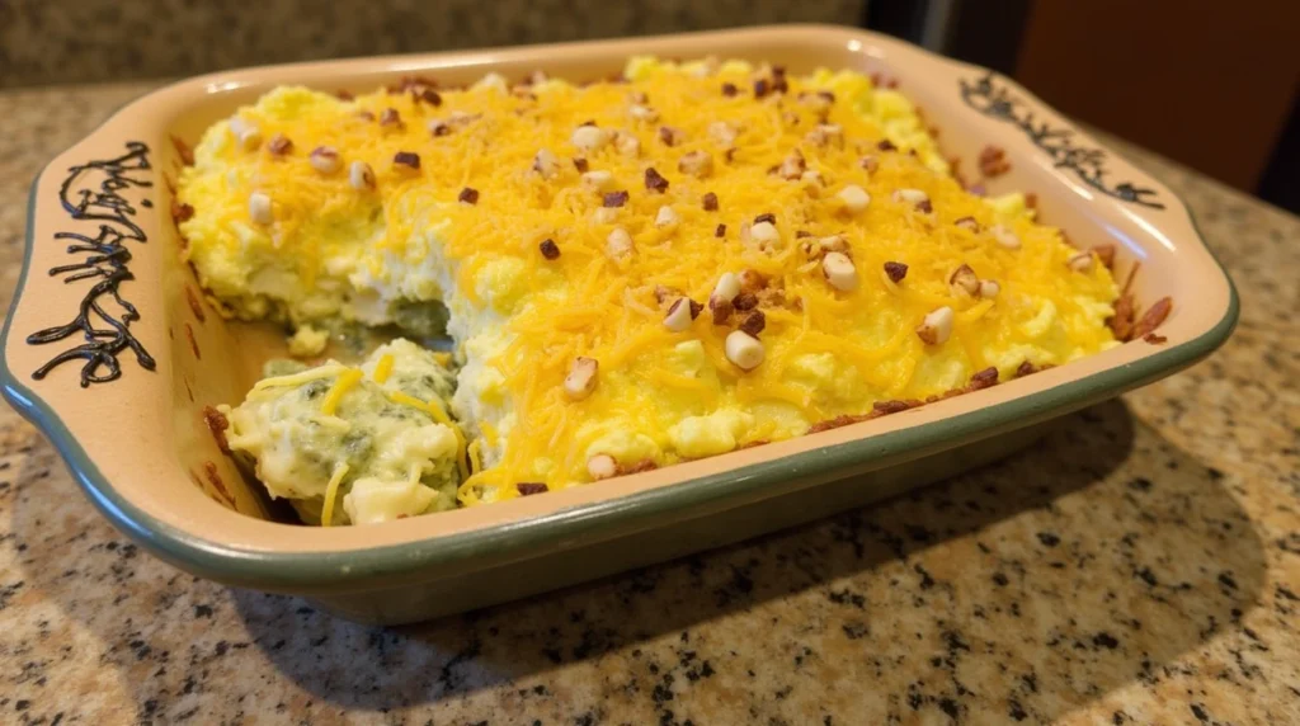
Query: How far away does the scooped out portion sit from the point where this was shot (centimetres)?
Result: 30.7 centimetres.
